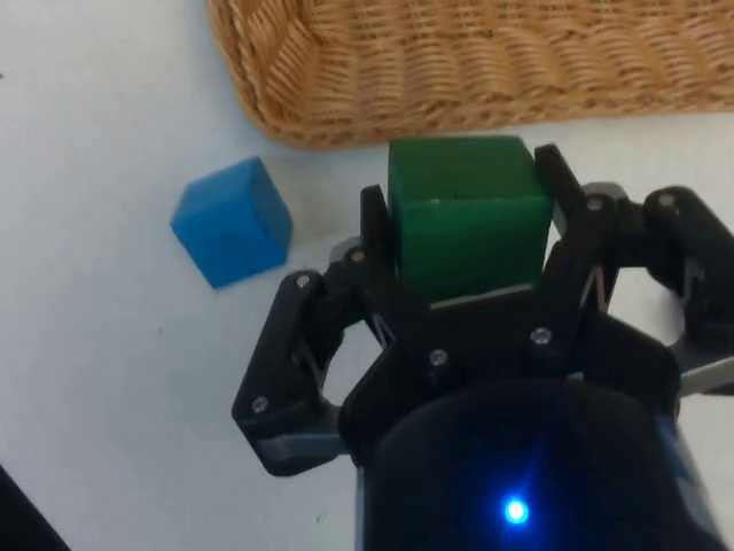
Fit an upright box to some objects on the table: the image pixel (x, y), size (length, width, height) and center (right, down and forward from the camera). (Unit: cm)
- blue cube: [234, 223]; [5.1, 5.0, 5.1]; [-7.6, -3.4, 41.0] cm

